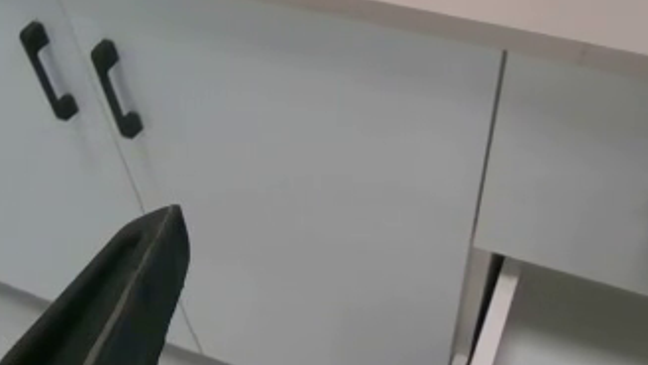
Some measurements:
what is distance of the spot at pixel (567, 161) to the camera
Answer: The camera is 0.456 m from the spot at pixel (567, 161).
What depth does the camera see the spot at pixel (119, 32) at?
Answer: 0.554 m or so.
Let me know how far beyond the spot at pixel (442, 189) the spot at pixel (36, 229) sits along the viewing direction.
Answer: About 0.339 m.
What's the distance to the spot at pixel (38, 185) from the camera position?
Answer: I'd say 0.787 m.
